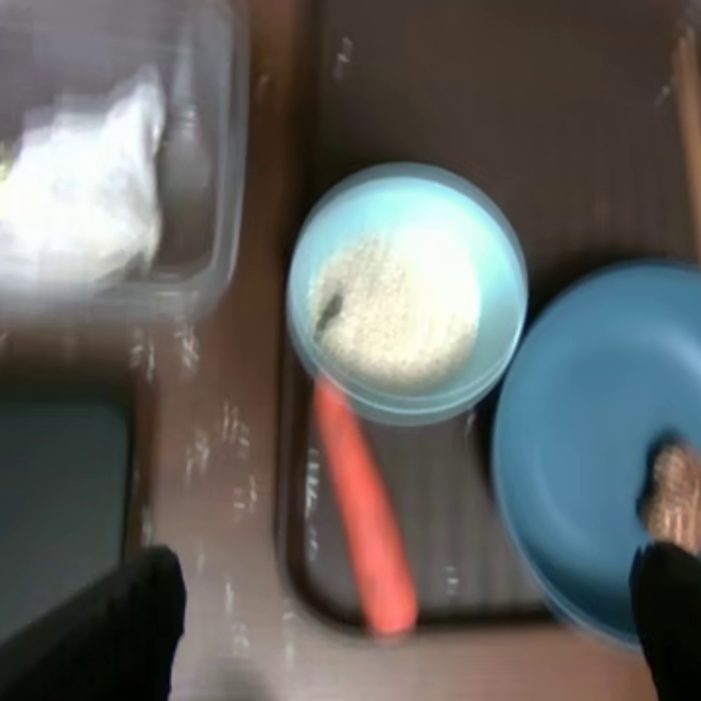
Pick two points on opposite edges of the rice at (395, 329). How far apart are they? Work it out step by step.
Physical size ≈ 8.3 cm
Edges: (395, 238), (395, 390)
Apparent size = 390 - 238 = 152 px
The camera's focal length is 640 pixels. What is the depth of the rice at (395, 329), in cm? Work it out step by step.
Depth = focal length · physical size / apparent size = 640 · 8.3 / 152 = 34.9 cm
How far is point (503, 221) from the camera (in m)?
0.38
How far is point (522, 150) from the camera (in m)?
0.39
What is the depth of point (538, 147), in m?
0.39
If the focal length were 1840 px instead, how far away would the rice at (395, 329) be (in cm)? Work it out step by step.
Depth = focal length · physical size / apparent size = 1840 · 8.3 / 152 = 100.5 cm
